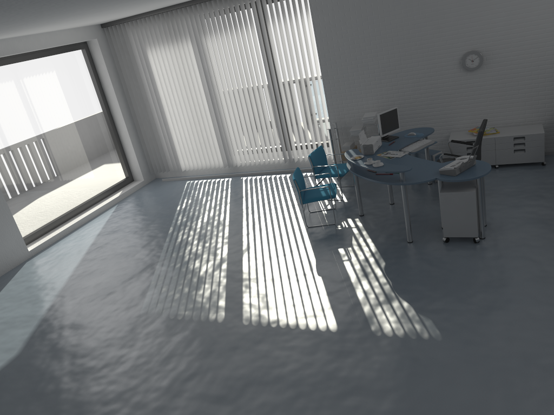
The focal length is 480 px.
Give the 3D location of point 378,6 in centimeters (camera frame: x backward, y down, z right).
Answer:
(-706, -296, 149)

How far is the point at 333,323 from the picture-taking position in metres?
4.41

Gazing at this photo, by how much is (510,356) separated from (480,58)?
4.69 m

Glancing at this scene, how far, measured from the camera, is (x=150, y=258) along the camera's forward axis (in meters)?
6.60

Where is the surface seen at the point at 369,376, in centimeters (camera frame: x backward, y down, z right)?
(-371, 131, 72)

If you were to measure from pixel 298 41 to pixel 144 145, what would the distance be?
152 inches

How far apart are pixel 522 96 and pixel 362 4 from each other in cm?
267

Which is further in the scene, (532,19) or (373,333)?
(532,19)

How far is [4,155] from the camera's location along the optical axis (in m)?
7.59

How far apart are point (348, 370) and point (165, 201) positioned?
18.9 feet

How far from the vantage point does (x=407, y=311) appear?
4.35m

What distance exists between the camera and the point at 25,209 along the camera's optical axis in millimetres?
7896

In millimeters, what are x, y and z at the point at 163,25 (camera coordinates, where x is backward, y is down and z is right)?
(-8578, -3255, -2036)

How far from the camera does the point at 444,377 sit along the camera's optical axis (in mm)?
3546

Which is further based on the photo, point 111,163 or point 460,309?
point 111,163

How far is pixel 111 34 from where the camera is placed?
9.07 metres

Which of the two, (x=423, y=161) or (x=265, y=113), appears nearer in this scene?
(x=423, y=161)

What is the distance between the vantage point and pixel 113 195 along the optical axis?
943 cm

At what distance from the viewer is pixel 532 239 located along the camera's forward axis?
5023mm

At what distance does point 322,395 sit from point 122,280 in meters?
3.45

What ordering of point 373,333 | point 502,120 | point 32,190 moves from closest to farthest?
point 373,333, point 502,120, point 32,190

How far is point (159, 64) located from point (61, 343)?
5.65 metres

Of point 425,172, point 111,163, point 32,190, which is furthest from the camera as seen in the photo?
point 111,163
